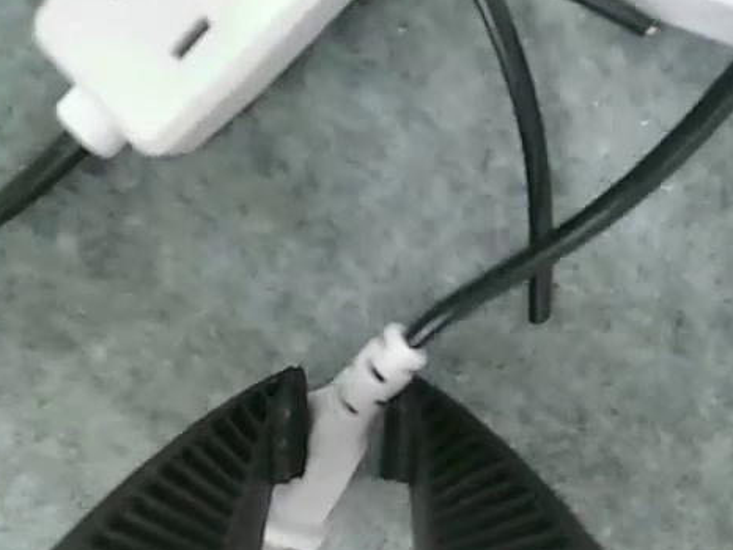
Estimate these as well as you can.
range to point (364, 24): 12 centimetres
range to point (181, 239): 13 centimetres
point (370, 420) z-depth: 12 centimetres
